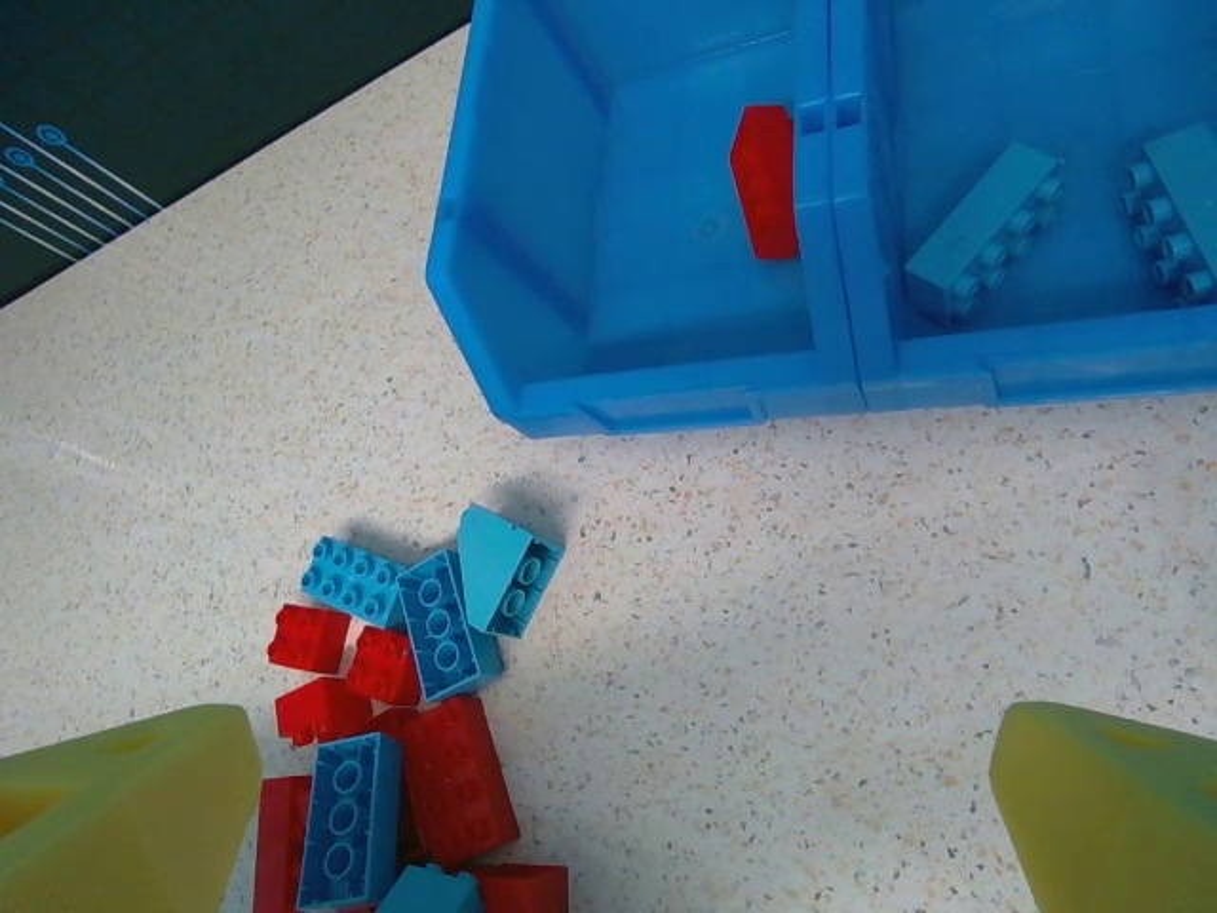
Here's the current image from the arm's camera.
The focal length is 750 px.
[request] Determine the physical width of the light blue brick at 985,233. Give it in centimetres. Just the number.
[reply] 3.2
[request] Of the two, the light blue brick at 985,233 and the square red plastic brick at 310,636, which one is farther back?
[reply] square red plastic brick
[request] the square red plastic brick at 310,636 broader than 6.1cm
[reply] No.
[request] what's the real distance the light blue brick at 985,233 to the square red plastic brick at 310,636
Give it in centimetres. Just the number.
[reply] 35.7
